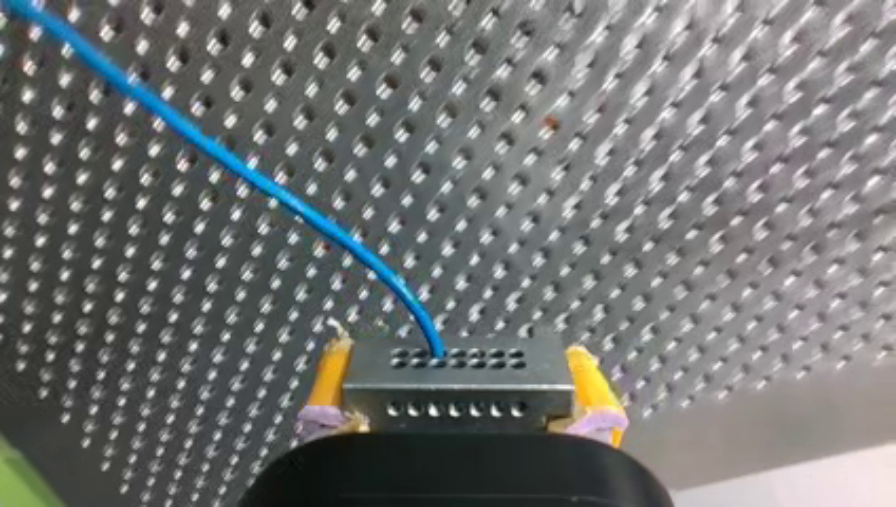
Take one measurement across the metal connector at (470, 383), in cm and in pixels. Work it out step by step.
Real span ≈ 4.3 cm
Edge pixels: (336, 385), (573, 383)
Span in the image = √((573 − 336)² + (385 − 383)²) = 237 px
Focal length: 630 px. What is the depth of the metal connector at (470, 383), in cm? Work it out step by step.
Depth = focal length × real span ÷ span in the image = 630 × 4.3 ÷ 237 = 11.4 cm
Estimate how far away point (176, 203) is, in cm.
30.3
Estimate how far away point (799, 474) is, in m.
0.371
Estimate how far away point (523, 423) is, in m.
0.116
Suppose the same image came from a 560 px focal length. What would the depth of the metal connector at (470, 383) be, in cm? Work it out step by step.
Depth = focal length × real span ÷ span in the image = 560 × 4.3 ÷ 237 = 10.2 cm
